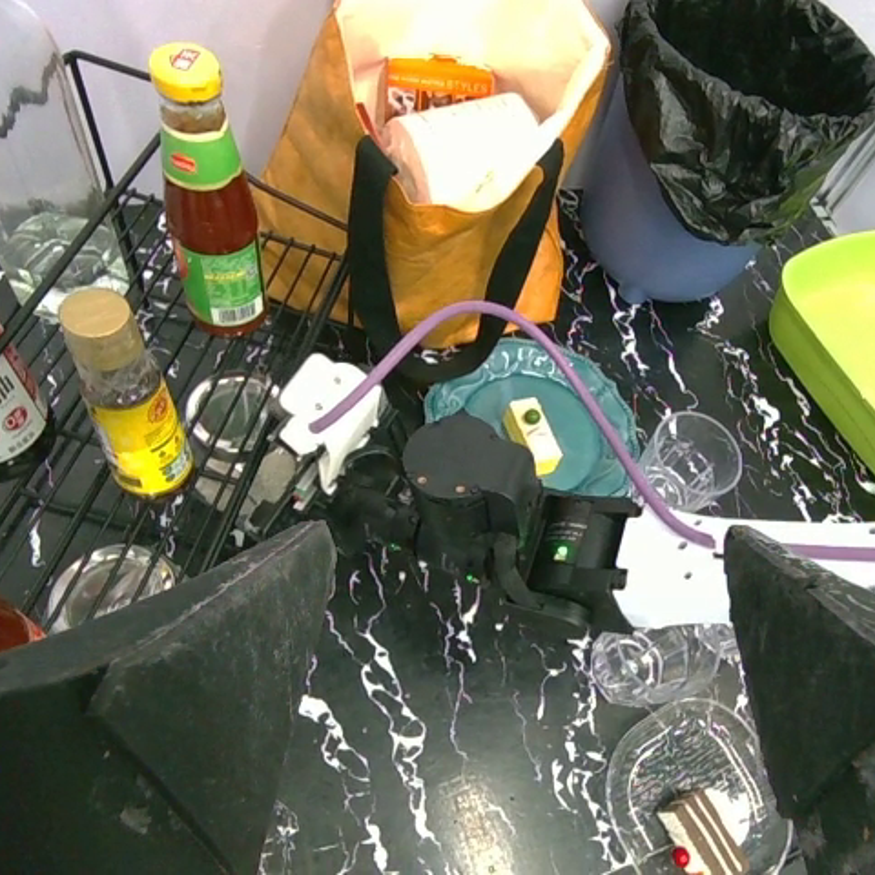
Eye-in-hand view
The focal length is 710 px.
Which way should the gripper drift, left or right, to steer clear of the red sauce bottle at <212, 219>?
right
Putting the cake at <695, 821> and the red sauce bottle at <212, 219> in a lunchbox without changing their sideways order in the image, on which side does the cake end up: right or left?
right
